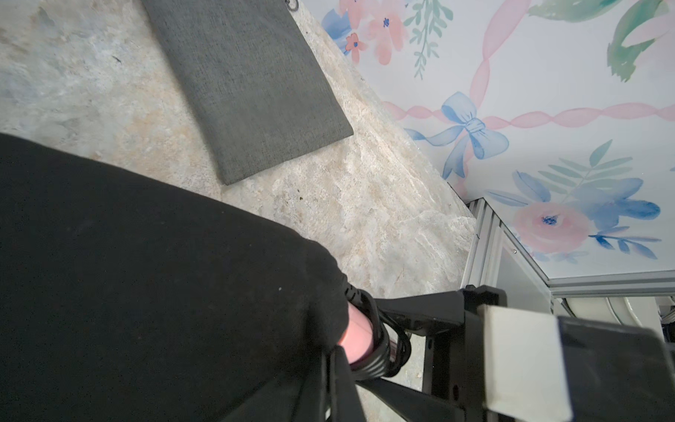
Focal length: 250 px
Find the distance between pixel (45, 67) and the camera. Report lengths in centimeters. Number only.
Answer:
21.6
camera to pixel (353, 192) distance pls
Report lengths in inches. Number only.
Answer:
14.9
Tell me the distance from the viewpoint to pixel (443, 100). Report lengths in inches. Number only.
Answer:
19.2
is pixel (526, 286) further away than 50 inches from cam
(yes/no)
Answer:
No.
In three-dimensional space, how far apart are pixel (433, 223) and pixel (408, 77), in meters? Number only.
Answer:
0.268
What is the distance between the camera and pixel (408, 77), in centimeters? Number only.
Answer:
49.1
